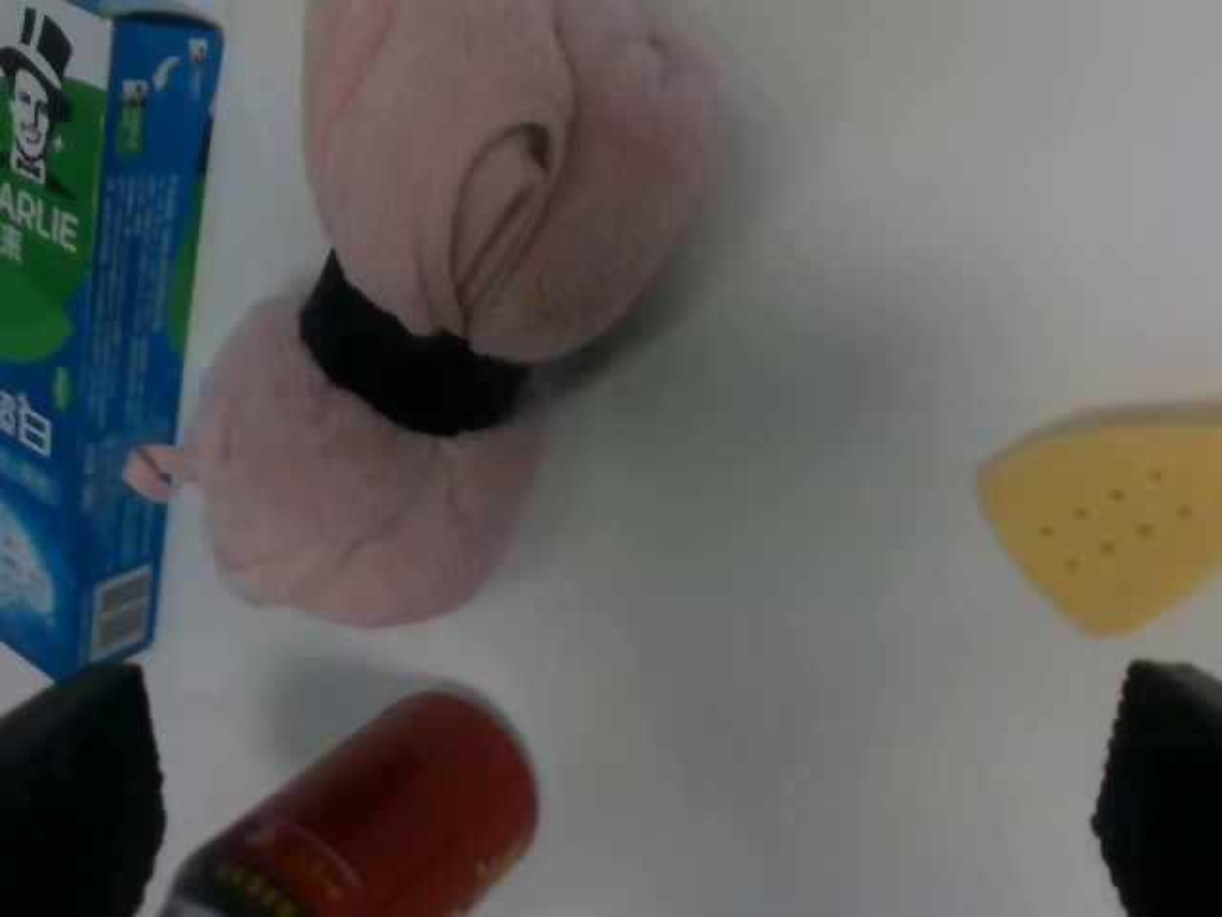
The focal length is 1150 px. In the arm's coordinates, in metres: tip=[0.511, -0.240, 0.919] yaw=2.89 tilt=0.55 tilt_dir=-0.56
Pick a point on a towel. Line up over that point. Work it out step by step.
Towel: pixel (457, 211)
Spot straight below the gripper: (1019, 430)
Error right in the picture ≈ -0.101 m
Error up in the picture ≈ 0.053 m
Picture right, in the arm's axes = (cos(yaw), sin(yaw)) = (cos(2.89), sin(2.89)) = (-0.969, 0.249)
Picture up, in the arm's axes = (-sin(yaw), cos(yaw)) = (-0.249, -0.969)
Move = error right × picture right + error up × picture up = -0.101 × (-0.969, 0.249) + 0.053 × (-0.249, -0.969) = (0.085, -0.077) m
Target = tip + move = (0.511, -0.240) + (0.085, -0.077) = (0.596, -0.317) m
Distance to move = √(0.085² + (-0.077)²) = 0.115 m
Already lined up (within 0.02 m)? 0.115 ≥ 0.02, so no
